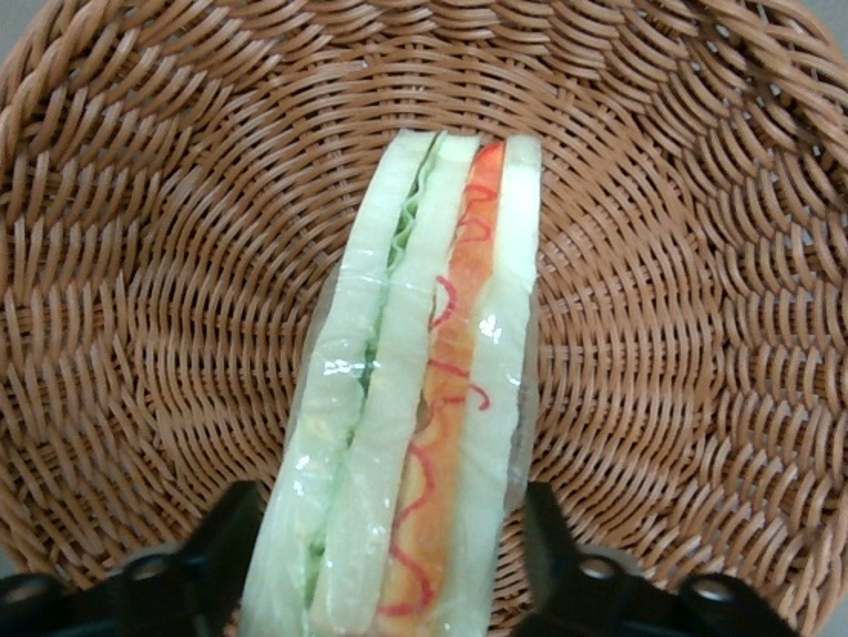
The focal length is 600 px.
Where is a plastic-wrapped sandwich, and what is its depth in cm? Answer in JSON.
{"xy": [410, 442], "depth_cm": 12.6}
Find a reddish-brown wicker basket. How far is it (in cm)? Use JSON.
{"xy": [181, 131], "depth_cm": 20.2}
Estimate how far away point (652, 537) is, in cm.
22.1
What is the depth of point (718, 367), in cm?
21.3
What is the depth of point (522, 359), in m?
0.137
